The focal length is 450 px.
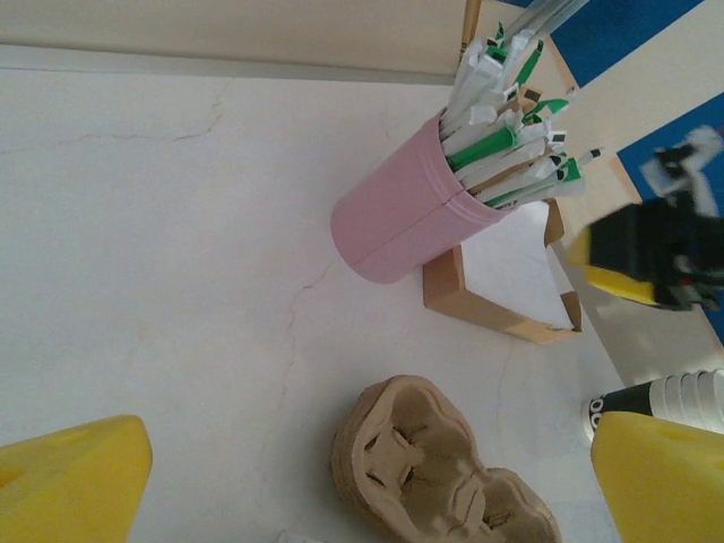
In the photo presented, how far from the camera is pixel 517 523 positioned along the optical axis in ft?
1.223

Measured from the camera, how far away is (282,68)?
51.0 centimetres

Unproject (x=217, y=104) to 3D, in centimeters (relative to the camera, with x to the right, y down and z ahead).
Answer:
(-13.9, -15.9, 42.5)

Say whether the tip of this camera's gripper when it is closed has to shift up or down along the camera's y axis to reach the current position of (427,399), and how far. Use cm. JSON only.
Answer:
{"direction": "down", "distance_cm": 6.6}

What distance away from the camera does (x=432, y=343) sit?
471 mm

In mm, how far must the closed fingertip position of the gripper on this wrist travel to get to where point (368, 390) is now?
259

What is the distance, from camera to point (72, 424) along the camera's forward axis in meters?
0.272

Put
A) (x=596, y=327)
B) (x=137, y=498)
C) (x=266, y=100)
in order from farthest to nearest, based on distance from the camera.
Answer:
(x=596, y=327), (x=266, y=100), (x=137, y=498)

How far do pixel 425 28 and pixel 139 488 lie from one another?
2.079 ft

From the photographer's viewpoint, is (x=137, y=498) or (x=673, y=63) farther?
(x=673, y=63)

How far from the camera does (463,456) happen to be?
1.161 ft

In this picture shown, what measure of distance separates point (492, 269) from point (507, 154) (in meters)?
0.262

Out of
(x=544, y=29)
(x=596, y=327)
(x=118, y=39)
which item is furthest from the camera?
(x=596, y=327)

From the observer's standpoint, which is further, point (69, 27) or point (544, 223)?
point (544, 223)

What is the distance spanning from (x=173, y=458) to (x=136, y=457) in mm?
238

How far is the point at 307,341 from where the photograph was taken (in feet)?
1.269

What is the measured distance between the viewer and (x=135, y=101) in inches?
14.81

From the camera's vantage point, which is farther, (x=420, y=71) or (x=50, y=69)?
(x=420, y=71)

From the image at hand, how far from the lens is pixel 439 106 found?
657mm

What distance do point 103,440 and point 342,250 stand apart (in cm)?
36.5

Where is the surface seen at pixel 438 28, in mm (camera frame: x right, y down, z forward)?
(104, -331, 604)

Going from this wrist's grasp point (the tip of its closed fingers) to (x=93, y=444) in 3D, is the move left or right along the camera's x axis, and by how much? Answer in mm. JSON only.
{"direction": "left", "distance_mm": 49}

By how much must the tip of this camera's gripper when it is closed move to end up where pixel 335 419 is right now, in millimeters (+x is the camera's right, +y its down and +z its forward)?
(-24, 90, 281)

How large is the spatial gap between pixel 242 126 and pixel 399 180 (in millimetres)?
174

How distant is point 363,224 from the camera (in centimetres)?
41.2

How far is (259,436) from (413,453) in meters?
0.128

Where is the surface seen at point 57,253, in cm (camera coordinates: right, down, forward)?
(-20.9, -1.2, 30.1)
